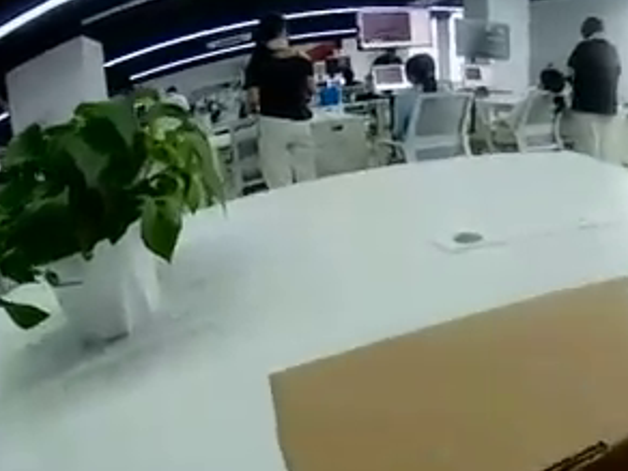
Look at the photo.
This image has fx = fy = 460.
farther from camera: the shoe box near (566, 437) or pixel (622, 222)?
=> Pixel (622, 222).
Distance to pixel (519, 93) exceeds distance to pixel (289, 287) by how much? Round it.
=> 116 in.
Compute the depth of pixel (104, 123) in camera coordinates. Round it.
=> 17 in.
the depth at pixel (527, 125)? Round it.
=> 115 in.
